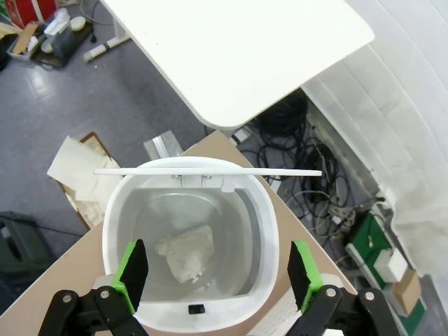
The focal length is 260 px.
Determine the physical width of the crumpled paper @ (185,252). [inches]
I'd estimate 2.3 inches.

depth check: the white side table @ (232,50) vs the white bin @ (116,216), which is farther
I'd go with the white side table.

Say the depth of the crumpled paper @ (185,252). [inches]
Roughly 11.5 inches.

